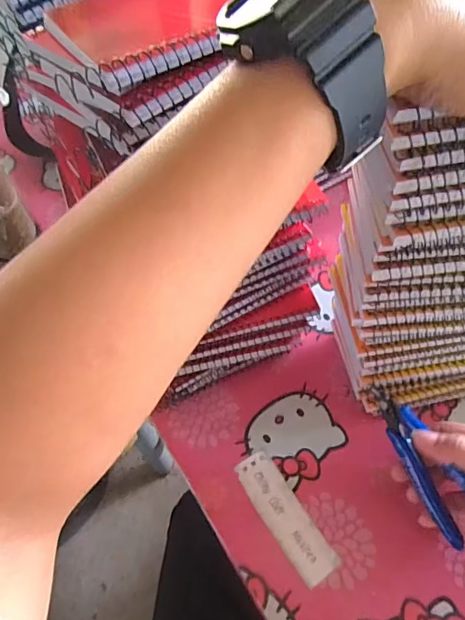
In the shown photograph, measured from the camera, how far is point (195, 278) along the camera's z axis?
0.151 metres

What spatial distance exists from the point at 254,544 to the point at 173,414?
0.131 m

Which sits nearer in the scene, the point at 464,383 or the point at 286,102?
the point at 286,102

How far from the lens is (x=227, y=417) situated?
1.366 feet

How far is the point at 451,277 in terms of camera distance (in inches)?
10.72

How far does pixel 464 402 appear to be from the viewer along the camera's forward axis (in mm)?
402

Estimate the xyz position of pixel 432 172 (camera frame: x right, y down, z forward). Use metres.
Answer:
(0.091, -0.062, 0.210)

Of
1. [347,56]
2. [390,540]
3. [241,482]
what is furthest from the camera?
[241,482]

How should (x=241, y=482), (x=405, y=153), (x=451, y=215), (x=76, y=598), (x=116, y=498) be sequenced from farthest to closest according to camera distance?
(x=116, y=498) > (x=76, y=598) > (x=241, y=482) > (x=451, y=215) > (x=405, y=153)

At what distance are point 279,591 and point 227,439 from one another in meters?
0.123

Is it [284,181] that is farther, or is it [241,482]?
[241,482]

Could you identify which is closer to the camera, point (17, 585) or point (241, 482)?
point (17, 585)

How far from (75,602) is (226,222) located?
118.5 centimetres

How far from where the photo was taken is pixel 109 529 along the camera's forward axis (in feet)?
3.762

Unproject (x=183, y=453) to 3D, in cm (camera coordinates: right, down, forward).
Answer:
(-4.2, 12.4, 40.0)

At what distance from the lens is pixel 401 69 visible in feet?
0.516

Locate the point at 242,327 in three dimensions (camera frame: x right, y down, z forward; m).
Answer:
(0.009, 0.014, 0.386)

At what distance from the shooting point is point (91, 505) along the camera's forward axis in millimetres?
1186

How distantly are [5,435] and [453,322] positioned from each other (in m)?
0.280

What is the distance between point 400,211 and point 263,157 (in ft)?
0.356

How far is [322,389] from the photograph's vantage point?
42.3cm

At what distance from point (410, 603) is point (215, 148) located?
33.9 centimetres

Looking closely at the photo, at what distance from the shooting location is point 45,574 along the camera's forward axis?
0.550 feet
